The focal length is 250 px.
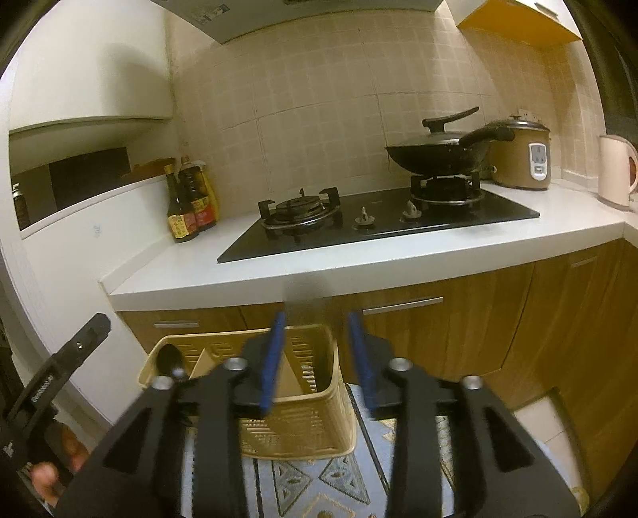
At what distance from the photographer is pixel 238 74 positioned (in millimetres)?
719

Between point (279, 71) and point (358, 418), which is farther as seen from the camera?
point (279, 71)

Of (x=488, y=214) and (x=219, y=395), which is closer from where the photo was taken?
(x=219, y=395)

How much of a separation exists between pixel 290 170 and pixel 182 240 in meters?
0.474

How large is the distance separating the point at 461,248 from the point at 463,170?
0.301 metres

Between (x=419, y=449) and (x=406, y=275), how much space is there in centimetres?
34.5

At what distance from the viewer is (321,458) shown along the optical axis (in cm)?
20.3

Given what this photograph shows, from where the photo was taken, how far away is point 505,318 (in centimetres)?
41.6

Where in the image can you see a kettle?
[614, 171]

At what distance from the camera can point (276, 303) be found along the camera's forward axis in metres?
0.418

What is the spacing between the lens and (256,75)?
72.0cm

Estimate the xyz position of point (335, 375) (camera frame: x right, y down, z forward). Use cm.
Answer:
(1.2, 7.7, 15.3)

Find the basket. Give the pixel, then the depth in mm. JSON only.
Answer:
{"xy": [303, 422], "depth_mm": 158}

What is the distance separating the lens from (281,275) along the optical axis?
0.386 m

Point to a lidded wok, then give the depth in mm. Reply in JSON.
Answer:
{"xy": [439, 155], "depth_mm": 486}

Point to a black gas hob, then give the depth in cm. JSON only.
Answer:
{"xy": [379, 223], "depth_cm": 49.4}

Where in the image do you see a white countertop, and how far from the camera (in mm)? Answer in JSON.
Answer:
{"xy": [359, 267], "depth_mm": 368}

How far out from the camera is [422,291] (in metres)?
0.389

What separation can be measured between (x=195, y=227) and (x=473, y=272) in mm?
828

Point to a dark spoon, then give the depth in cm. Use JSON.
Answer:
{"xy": [170, 359], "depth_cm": 21.3}

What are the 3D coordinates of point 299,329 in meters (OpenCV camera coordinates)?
(-0.016, 0.059, 0.204)

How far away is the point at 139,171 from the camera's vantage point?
2.329ft

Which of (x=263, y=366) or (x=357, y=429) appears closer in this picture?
(x=263, y=366)
